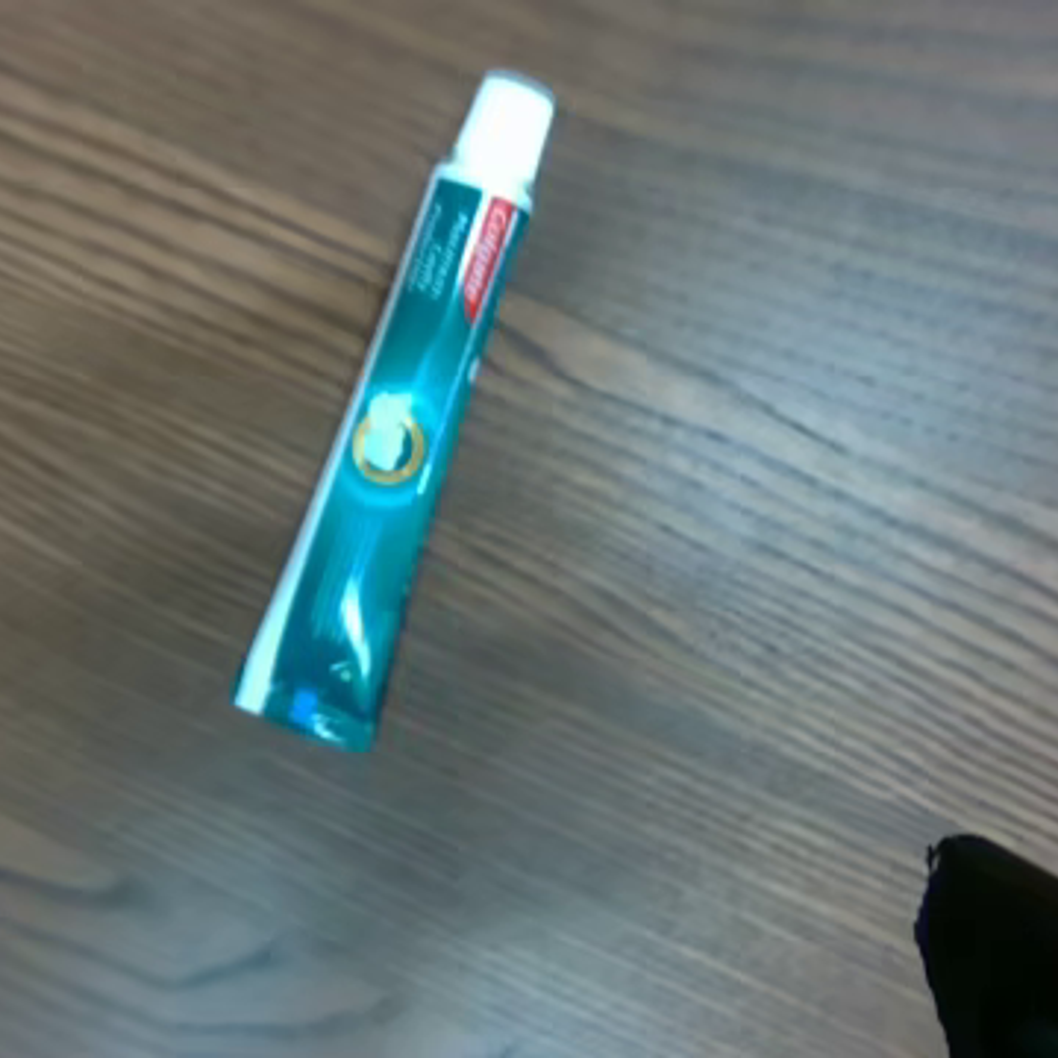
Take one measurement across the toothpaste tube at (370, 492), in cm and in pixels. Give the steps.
Physical span: about 14.4 cm
Opposite edges: (300, 729), (495, 72)
Span in the image = sqrt((495 - 300)^2 + (729 - 72)^2) = 685 px
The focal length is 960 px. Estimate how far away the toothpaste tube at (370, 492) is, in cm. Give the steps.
Depth = focal length * physical span / span in the image = 960 * 14.4 / 685 = 20.2 cm
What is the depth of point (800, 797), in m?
0.215
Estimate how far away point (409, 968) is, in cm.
22.5
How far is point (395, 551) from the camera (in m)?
0.203
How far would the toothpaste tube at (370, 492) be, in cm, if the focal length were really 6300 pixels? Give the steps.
Depth = focal length * physical span / span in the image = 6300 * 14.4 / 685 = 132.4 cm
